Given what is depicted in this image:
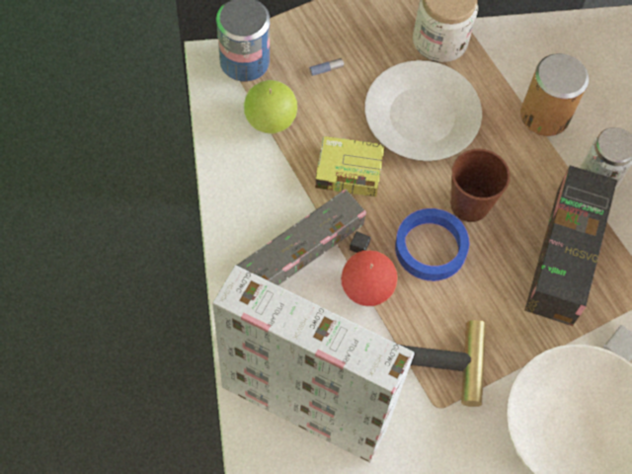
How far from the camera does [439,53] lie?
1.635 metres

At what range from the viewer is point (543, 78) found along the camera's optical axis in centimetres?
152.2

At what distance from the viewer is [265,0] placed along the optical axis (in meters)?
1.923

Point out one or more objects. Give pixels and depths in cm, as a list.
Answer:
- box [571,246]: 145.5 cm

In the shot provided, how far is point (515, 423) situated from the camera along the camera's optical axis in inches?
54.89

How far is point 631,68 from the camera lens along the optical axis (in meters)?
1.673

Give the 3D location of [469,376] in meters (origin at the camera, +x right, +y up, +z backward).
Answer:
(0.197, -0.179, -1.420)

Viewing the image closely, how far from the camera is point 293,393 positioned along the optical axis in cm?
130.1

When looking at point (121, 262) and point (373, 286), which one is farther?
point (121, 262)

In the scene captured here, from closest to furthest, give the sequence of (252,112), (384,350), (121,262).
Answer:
1. (384,350)
2. (252,112)
3. (121,262)

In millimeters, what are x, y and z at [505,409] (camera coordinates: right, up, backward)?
(245, -223, -1432)

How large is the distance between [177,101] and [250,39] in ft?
3.896

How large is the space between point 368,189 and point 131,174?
46.57 inches

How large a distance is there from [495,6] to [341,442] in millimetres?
983

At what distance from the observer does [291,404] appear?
4.402 feet

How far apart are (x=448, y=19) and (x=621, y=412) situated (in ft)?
1.934

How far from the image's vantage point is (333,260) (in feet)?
4.969

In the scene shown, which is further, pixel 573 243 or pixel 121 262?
pixel 121 262
